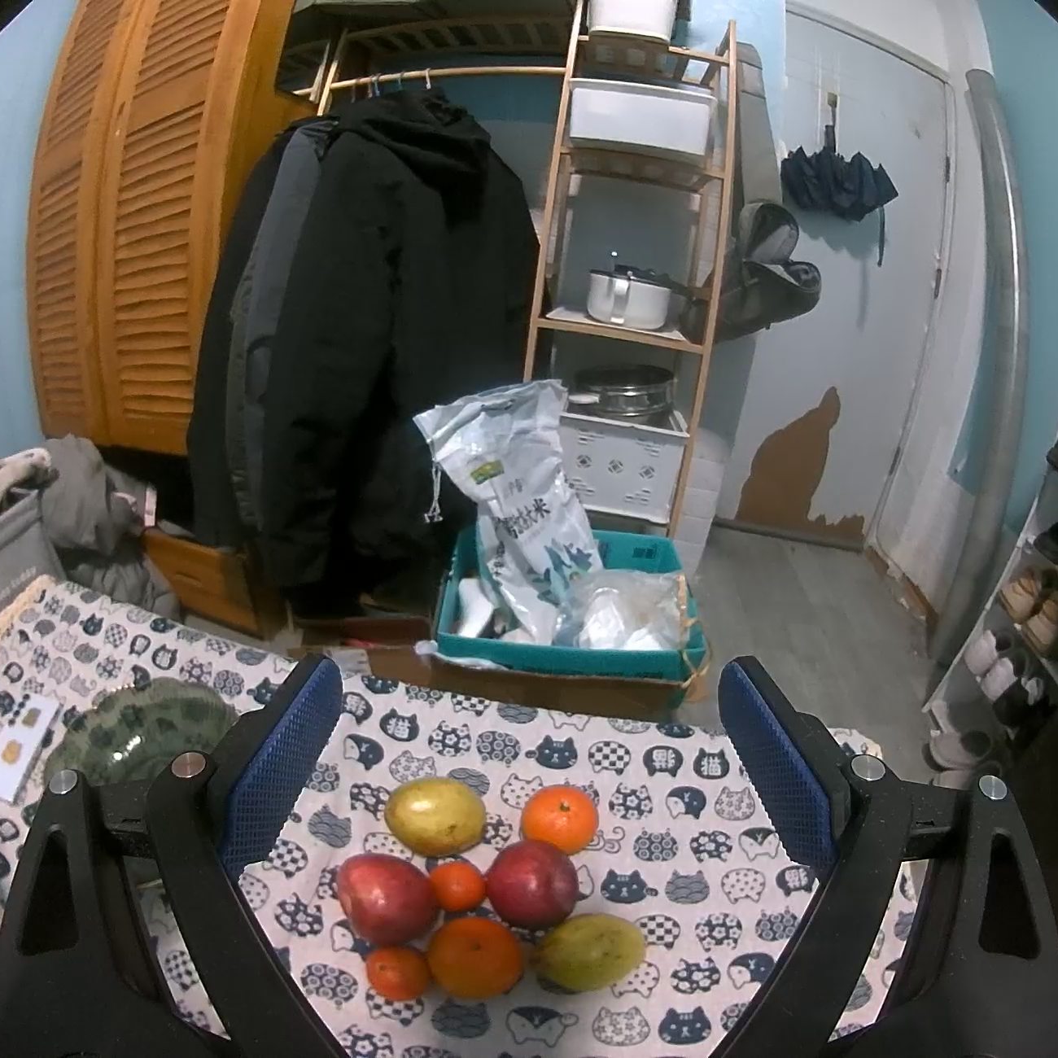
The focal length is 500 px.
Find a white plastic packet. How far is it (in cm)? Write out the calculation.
Position in the image: (496, 442)
Edge pixels: (484, 393), (567, 592)
Size in pixels = √((567 - 484)² + (592 - 393)²) = 216 px
Actual size ≈ 28.5 cm
Depth = focal length × actual size / size in pixels = 500 × 28.5 / 216 = 66.0 cm
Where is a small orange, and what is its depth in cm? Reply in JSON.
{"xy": [560, 817], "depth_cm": 34.5}
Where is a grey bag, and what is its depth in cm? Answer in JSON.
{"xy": [767, 288], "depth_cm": 71.1}
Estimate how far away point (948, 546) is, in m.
1.247
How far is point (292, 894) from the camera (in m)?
0.268
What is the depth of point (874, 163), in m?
0.992
